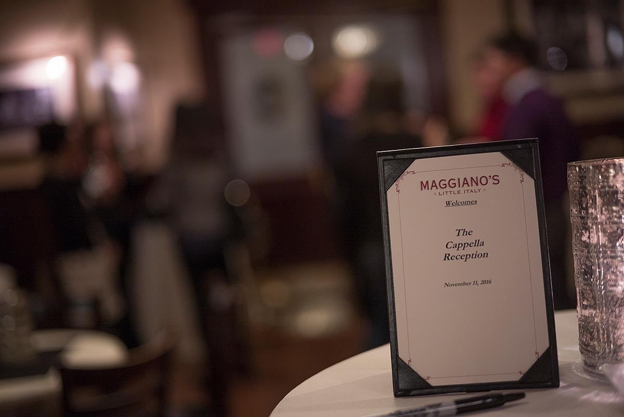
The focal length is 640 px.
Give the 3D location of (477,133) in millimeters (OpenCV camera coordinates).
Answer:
(1097, -497, 4230)

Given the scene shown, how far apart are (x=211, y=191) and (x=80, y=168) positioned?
3.58ft

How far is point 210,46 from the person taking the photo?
6.07m

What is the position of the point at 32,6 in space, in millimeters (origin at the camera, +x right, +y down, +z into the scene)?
(-2318, -1673, 5281)

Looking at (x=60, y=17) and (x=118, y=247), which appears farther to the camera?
(x=60, y=17)

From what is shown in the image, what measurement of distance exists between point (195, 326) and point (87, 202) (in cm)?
102

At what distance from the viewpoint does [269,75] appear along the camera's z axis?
616cm

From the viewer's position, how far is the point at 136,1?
230 inches

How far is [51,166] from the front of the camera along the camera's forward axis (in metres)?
3.89

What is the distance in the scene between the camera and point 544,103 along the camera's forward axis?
2.65 metres

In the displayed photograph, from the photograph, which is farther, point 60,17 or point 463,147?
point 60,17

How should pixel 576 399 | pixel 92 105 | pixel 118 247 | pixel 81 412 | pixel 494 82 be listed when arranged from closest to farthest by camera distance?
pixel 576 399 < pixel 81 412 < pixel 494 82 < pixel 118 247 < pixel 92 105

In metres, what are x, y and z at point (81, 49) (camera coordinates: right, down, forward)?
(-1.86, -1.28, 5.15)

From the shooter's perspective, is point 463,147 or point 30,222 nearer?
point 463,147

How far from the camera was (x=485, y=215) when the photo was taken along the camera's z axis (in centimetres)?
72

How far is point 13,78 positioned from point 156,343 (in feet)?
13.6

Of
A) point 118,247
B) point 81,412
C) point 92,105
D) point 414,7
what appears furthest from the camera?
point 414,7

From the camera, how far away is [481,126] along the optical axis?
3.66m

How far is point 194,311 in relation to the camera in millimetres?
3852

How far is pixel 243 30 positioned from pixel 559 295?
431 centimetres

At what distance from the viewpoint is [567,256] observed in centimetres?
379

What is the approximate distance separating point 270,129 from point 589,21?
3026 millimetres

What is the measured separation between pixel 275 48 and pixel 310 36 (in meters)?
0.35
